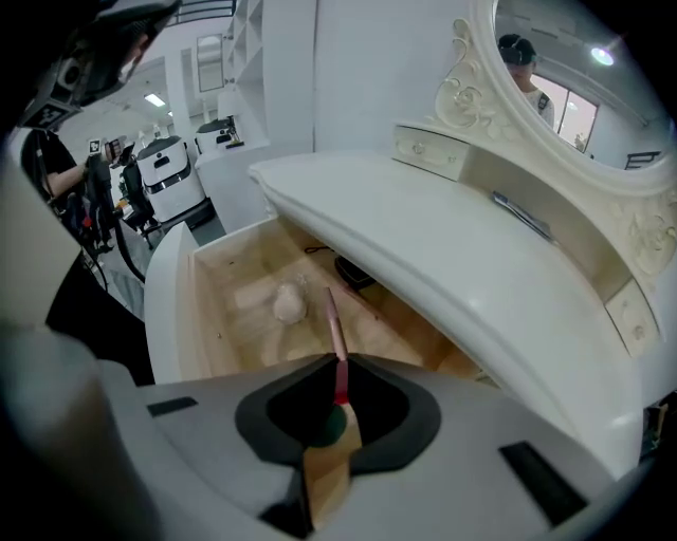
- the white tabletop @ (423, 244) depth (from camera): 10.6 cm
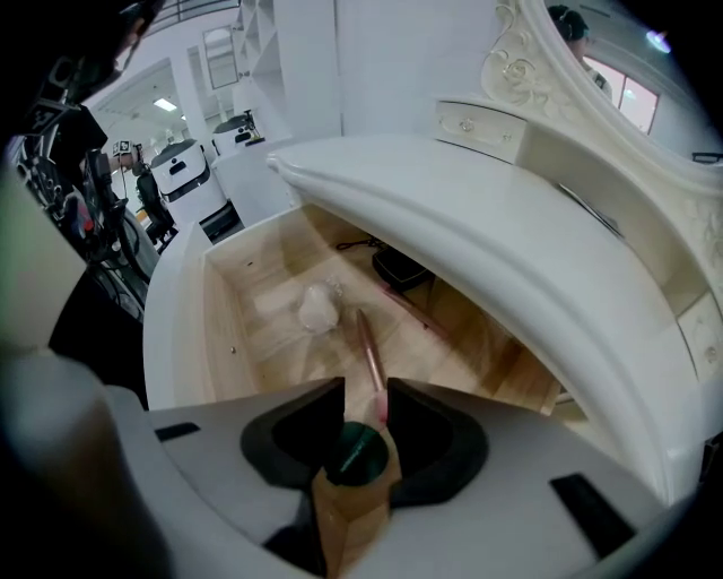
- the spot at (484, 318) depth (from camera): 18.5 cm
